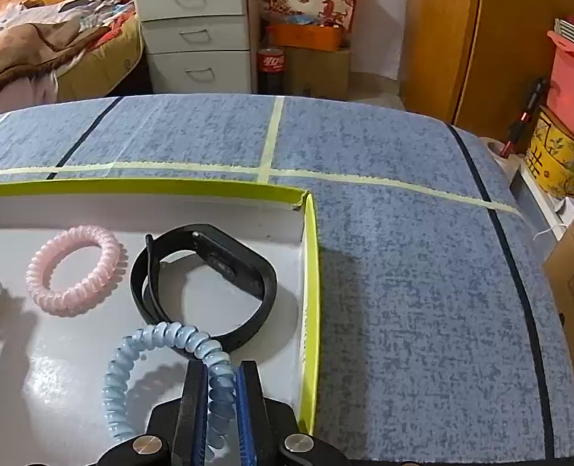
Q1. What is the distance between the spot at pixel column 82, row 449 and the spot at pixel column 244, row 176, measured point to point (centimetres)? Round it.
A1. They're about 18cm apart.

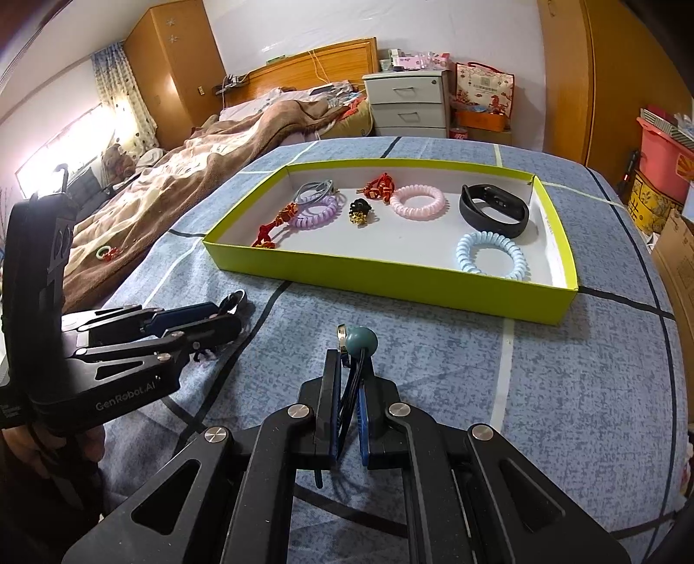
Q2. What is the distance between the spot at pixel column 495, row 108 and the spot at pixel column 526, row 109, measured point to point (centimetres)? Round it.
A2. They're about 27cm apart.

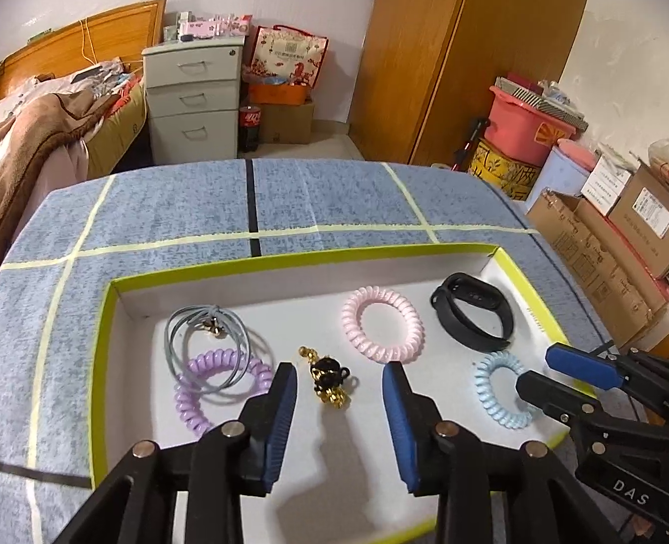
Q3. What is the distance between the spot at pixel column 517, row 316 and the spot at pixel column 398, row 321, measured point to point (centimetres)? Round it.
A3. They're about 10cm apart.

